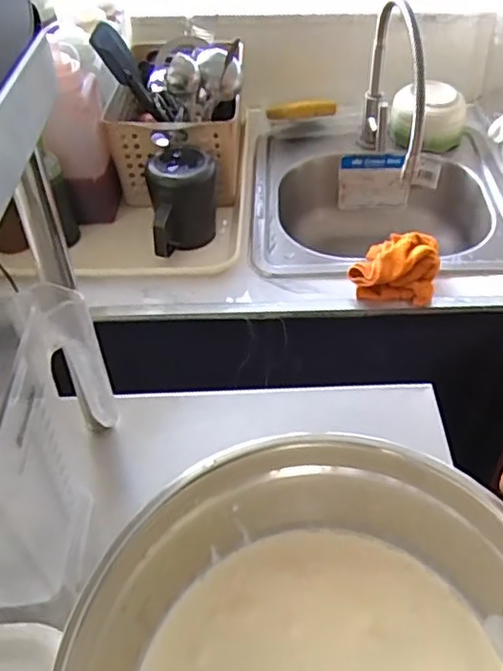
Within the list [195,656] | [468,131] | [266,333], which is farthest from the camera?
[468,131]

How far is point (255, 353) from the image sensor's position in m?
0.77

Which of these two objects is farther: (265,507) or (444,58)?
(444,58)

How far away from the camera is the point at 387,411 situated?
0.61 m

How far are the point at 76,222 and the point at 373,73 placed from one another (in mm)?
470

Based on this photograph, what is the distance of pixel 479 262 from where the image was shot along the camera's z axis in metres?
0.77

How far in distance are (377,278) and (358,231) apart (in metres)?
0.31

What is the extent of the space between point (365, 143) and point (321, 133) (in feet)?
0.24

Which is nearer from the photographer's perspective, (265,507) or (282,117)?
(265,507)

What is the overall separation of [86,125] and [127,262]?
0.557 ft

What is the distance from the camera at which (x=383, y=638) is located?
0.42 meters

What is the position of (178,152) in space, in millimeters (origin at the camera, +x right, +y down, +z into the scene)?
(-92, -234, 798)

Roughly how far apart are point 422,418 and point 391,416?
1.15 inches

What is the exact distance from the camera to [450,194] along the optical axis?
94.8cm

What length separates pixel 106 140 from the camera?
804 mm

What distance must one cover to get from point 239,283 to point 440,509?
1.386ft

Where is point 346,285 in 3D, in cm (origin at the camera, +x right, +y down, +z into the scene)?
(11.5, -6.0, 75.0)

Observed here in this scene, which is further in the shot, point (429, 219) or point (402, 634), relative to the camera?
point (429, 219)

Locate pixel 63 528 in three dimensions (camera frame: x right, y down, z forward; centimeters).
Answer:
(-13.4, 13.7, 47.5)

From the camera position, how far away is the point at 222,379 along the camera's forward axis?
0.78 meters

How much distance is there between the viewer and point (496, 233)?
824mm

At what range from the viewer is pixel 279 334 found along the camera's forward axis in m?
0.75

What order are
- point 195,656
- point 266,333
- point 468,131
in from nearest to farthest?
point 195,656 < point 266,333 < point 468,131
